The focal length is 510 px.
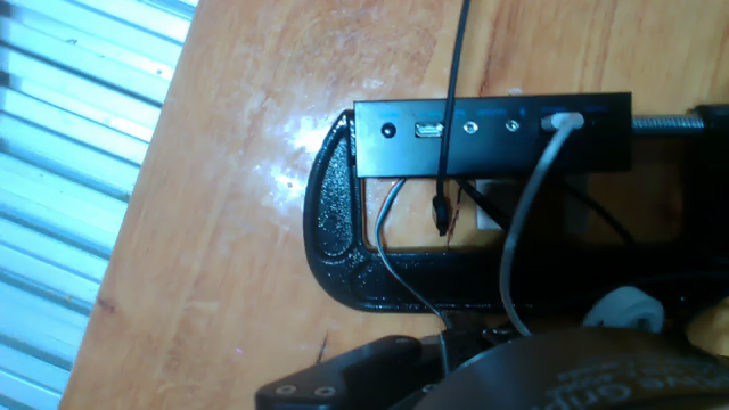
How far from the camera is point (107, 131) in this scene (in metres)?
0.37

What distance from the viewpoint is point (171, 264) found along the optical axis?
0.37 m

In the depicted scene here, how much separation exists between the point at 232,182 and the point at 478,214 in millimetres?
175

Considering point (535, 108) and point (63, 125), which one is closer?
point (535, 108)

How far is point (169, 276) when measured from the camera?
1.226ft

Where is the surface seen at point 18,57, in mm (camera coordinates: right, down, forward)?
(-255, -108, 372)

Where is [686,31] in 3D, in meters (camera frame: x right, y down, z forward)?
(0.213, -0.119, 0.349)

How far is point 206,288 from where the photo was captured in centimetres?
37.3

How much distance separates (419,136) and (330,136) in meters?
0.08

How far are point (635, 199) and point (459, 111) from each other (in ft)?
0.54

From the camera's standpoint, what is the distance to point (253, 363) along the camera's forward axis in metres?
0.38

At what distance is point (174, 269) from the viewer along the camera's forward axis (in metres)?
0.37

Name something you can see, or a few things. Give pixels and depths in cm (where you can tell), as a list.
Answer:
- thin black cable [458, 51]
- small open socket [429, 129]: 27.8 cm
- docking station [490, 134]: 27.8 cm
- grey cable [515, 219]

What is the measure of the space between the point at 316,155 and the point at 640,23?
0.24m

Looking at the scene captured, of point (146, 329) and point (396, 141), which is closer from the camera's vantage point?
point (396, 141)

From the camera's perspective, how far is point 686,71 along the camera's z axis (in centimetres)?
35.1

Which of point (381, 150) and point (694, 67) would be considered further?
point (694, 67)

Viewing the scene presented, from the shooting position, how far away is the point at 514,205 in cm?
34.9
